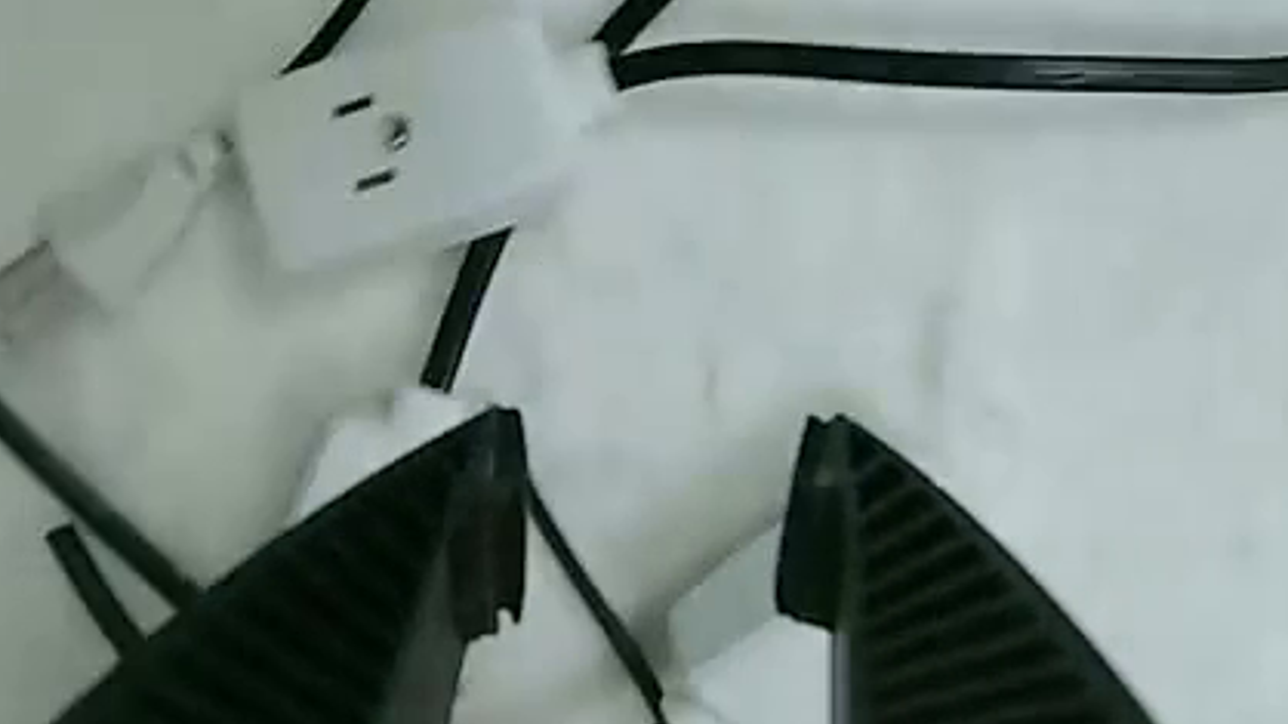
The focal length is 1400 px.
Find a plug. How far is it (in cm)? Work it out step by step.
Position in the image: (429, 143)
Edge pixels: (250, 191), (612, 92)
Apparent size = √((612 − 250)² + (191 − 92)²) = 375 px
Physical size ≈ 5.9 cm
Distance = focal length × physical size / apparent size = 1400 × 5.9 / 375 = 22.0 cm
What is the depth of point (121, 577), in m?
0.245
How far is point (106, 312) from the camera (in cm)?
23.9
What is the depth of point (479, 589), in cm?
12.6
